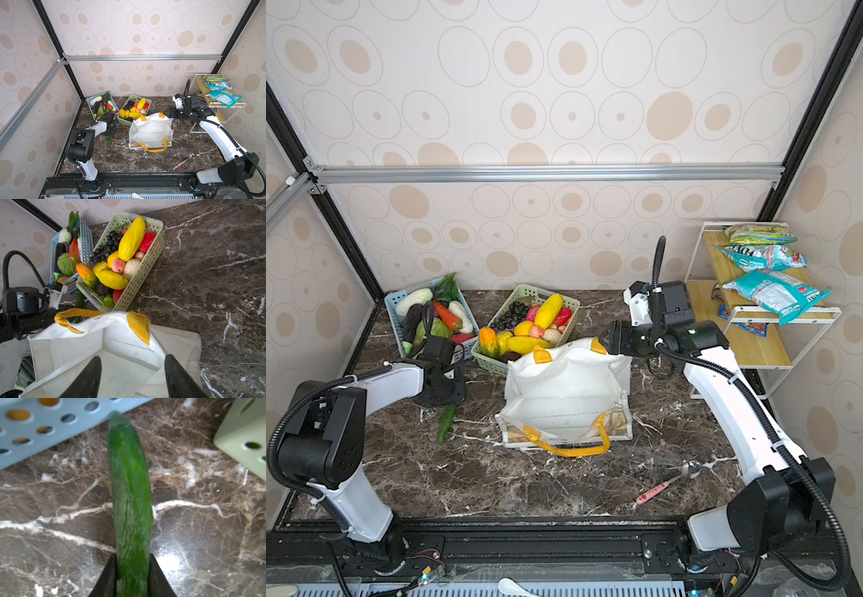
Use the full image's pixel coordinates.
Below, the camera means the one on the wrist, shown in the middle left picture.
(1) is the gripper right of the grocery bag near (70, 350)
Solution: Yes
